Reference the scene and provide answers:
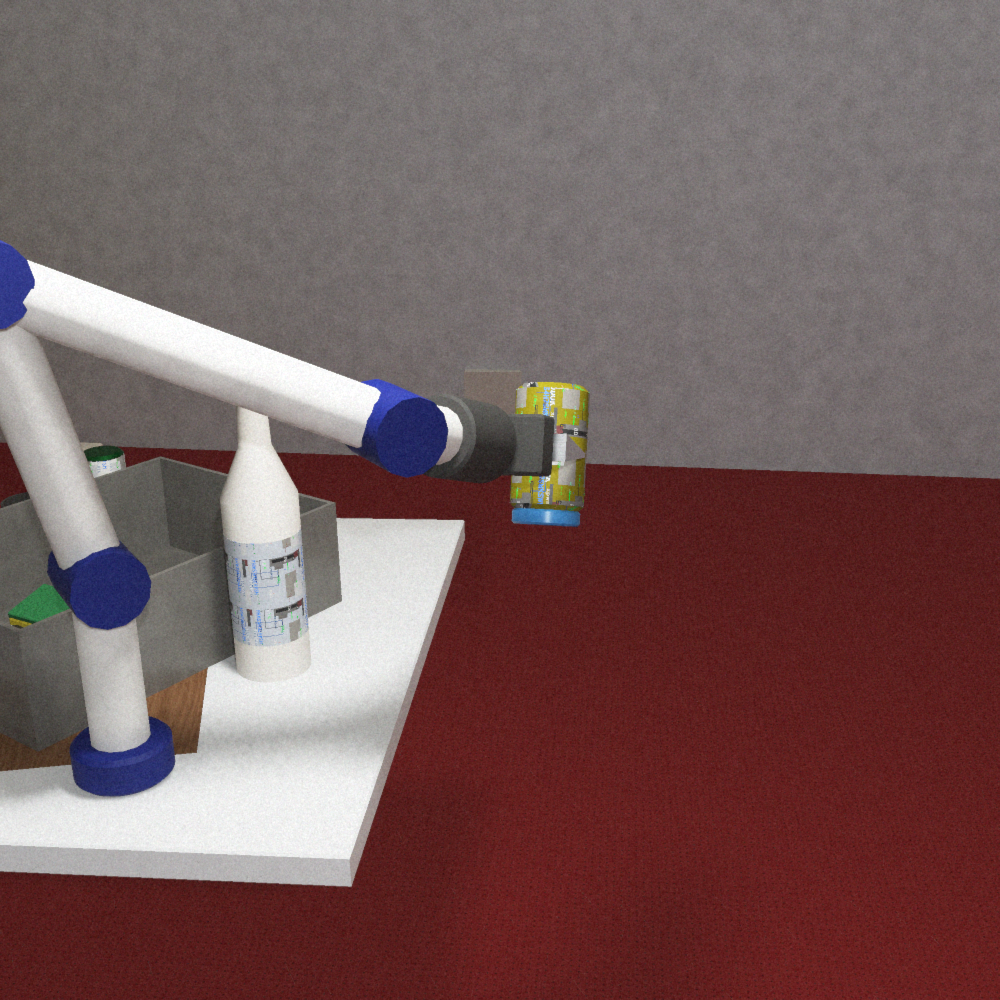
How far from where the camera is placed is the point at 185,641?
1.289 meters

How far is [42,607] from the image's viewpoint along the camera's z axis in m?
1.295

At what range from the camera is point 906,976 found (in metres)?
2.060

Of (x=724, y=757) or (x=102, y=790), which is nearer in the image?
(x=102, y=790)

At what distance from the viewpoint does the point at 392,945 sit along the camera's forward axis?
2155mm

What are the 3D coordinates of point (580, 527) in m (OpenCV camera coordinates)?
(0.248, 0.085, 3.953)

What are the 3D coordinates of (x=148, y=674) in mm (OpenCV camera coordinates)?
(-344, 171, 1259)

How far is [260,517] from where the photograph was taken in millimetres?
1229

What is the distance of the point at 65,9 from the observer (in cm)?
431.0

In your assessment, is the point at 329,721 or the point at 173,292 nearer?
the point at 329,721

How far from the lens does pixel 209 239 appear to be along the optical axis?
4.496 metres

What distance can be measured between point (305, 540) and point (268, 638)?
0.160 metres

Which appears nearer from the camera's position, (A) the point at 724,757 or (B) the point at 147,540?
(B) the point at 147,540

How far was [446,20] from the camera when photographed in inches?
161.78

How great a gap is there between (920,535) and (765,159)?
128.1cm

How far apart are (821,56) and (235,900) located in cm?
303.9

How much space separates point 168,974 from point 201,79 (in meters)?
3.143

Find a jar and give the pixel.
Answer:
(566, 478)
